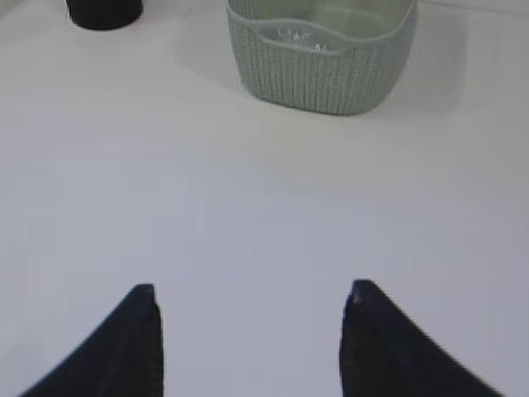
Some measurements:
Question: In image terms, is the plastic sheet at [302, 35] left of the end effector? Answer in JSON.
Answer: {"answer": false}

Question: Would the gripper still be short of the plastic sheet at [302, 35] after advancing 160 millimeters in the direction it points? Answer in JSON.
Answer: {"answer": true}

